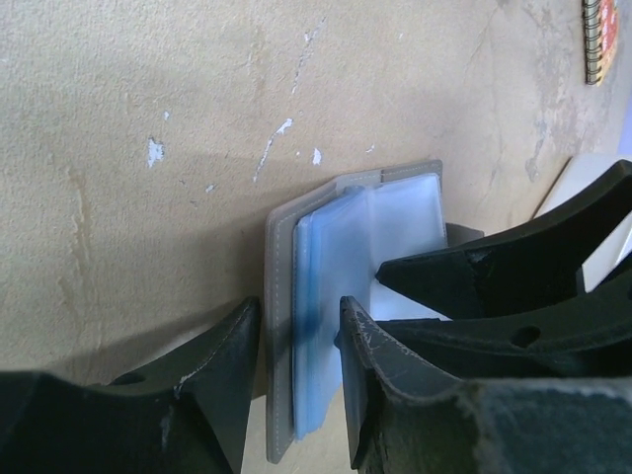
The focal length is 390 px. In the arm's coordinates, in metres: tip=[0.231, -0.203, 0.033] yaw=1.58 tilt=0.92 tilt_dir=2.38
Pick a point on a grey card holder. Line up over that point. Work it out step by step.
Grey card holder: pixel (283, 217)
Spot straight below the gripper: (299, 304)
Error right in the image ~ -0.005 m
Error up in the image ~ 0.035 m
Image right, in the arm's axes = (cos(yaw), sin(yaw)) = (cos(1.58), sin(1.58)) = (-0.009, 1.000)
Image up, in the arm's axes = (-sin(yaw), cos(yaw)) = (-1.000, -0.009)
Move = error right * image right + error up * image up = -0.005 * (-0.009, 1.000) + 0.035 * (-1.000, -0.009) = (-0.035, -0.005) m
Target = tip + move = (0.231, -0.203) + (-0.035, -0.005) = (0.196, -0.208) m
Length of the move = sqrt((-0.035)**2 + (-0.005)**2) = 0.035 m
Lined up before moving (within 0.02 m)? 0.035 >= 0.02, so no
